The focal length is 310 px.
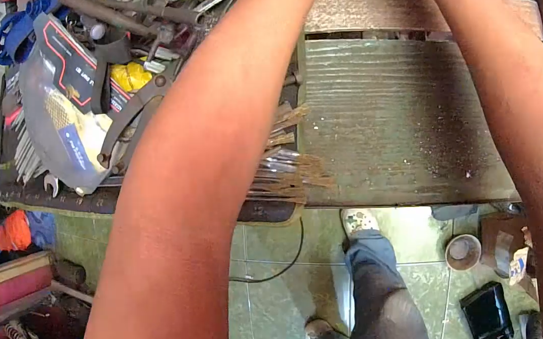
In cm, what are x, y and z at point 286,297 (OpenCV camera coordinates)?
(4.3, 50.2, 116.1)

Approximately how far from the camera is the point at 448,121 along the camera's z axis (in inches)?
12.88

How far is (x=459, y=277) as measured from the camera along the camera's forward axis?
1.006m

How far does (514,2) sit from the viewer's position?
29.3 centimetres

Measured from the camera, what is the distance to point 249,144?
0.223m

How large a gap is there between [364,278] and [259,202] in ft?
2.000

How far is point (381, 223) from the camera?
1073mm

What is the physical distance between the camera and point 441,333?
3.349 feet

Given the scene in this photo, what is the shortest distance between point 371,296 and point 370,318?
8.8cm

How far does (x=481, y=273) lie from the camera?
0.971 m

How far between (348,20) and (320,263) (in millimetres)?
951

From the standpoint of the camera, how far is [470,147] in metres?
0.320

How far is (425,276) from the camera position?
1.049 metres

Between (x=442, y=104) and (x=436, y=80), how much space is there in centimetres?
3.1

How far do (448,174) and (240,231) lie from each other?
0.930 m

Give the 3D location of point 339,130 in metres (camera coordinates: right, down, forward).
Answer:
(0.079, -0.046, 0.356)

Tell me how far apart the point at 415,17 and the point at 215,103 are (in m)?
0.288

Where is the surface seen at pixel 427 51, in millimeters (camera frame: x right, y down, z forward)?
(185, -147, 329)
